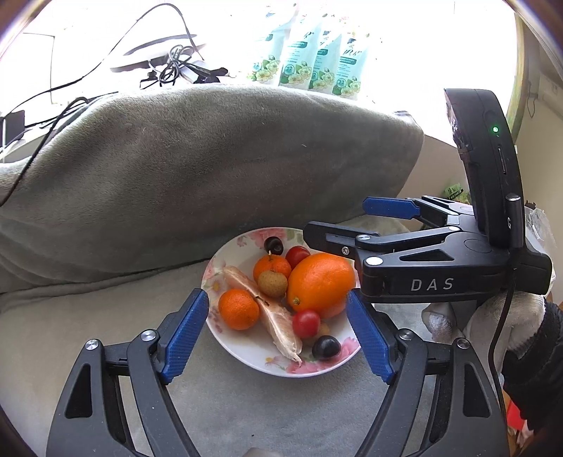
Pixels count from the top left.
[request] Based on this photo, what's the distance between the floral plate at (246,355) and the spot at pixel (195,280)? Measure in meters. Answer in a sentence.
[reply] Measured in 3D, the distance from the floral plate at (246,355) to the spot at pixel (195,280) is 0.112 m.
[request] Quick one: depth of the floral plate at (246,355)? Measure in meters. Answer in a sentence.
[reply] The distance from the camera to the floral plate at (246,355) is 0.156 m.
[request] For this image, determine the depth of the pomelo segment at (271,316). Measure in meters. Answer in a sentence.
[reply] The pomelo segment at (271,316) appears at a camera distance of 0.174 m.
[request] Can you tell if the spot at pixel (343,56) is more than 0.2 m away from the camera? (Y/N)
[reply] Y.
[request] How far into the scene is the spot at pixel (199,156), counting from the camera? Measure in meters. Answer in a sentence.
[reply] The camera's distance to the spot at pixel (199,156) comes out to 0.162 m.
